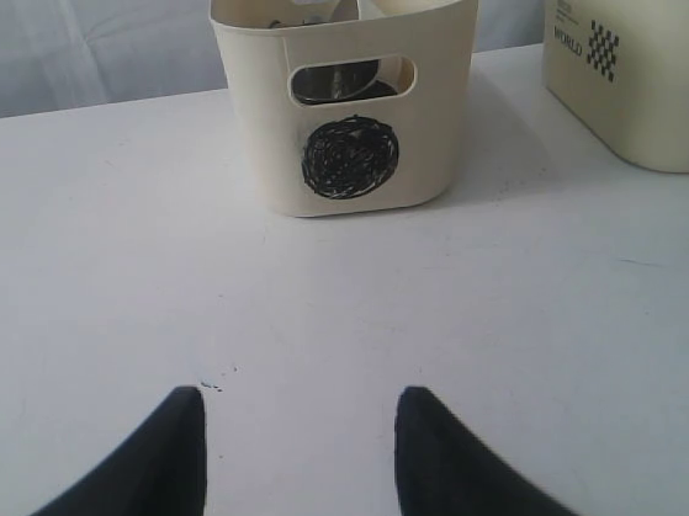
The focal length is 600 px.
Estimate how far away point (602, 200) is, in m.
0.434
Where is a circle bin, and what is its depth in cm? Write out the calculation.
Pixel: (366, 153)
Endpoints: (234, 108), (462, 108)
Size in pixels = 462 − 234 = 228 px
Physical size ≈ 15.3 cm
Distance from the camera = focal length × physical size / size in pixels = 600 × 15.3 / 228 = 40.3 cm
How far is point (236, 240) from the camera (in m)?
0.443
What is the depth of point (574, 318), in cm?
34.3
